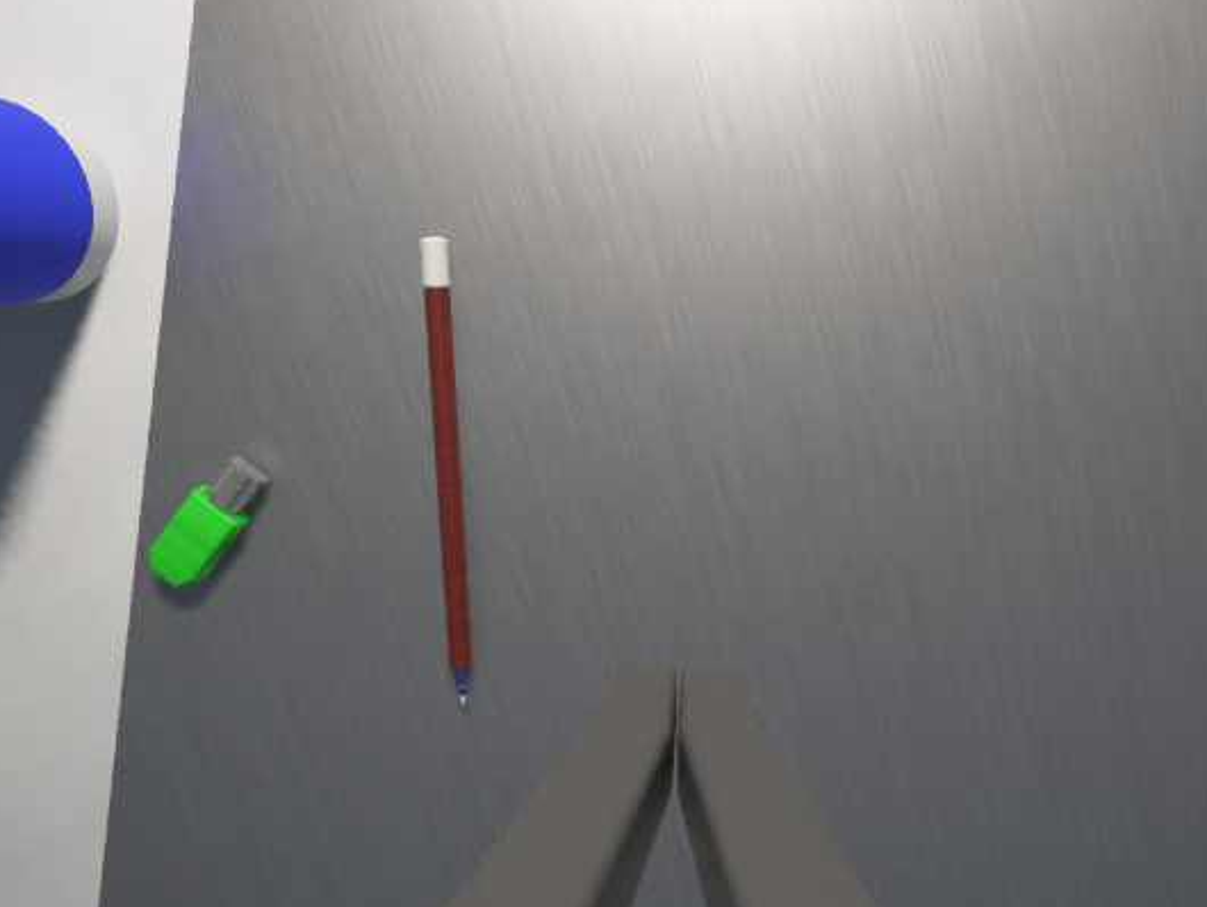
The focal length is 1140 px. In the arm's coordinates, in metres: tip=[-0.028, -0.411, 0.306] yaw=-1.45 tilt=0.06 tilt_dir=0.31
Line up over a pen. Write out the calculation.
Pen: at (447, 456)
Going straight down, the gripper lands at: (700, 458)
Gap right in the image ≈ -0.079 m
Gap up in the image ≈ 0.000 m
Image right, in the arm's axes = (cos(yaw), sin(yaw)) = (cos(-1.45), sin(-1.45)) = (0.121, -0.993)
Image up, in the arm's axes = (-sin(yaw), cos(yaw)) = (0.993, 0.121)
Move = gap right × image right + gap up × image up = -0.079 × (0.121, -0.993) + 0.000 × (0.993, 0.121) = (-0.010, 0.078) m
Goal = tip + move = (-0.028, -0.411) + (-0.010, 0.078) = (-0.038, -0.333) m
Distance to move = √((-0.010)² + 0.078²) = 0.079 m
Lined up before moving (within 0.02 m)? 0.079 ≥ 0.02, so no
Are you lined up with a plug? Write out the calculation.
Plug: at (206, 525)
Going straight down, the gripper lands at: (700, 458)
Gap right in the image ≈ -0.154 m
Gap up in the image ≈ -0.023 m
Image right, in the arm's axes = (cos(yaw), sin(yaw)) = (cos(-1.45), sin(-1.45)) = (0.121, -0.993)
Image up, in the arm's axes = (-sin(yaw), cos(yaw)) = (0.993, 0.121)
Move = gap right × image right + gap up × image up = -0.154 × (0.121, -0.993) + (-0.023) × (0.993, 0.121) = (-0.041, 0.150) m
Goal = tip + move = (-0.028, -0.411) + (-0.041, 0.150) = (-0.069, -0.261) m
Distance to move = √((-0.041)² + 0.150²) = 0.156 m
Lined up (within 0.02 m)? 0.156 ≥ 0.02, so no
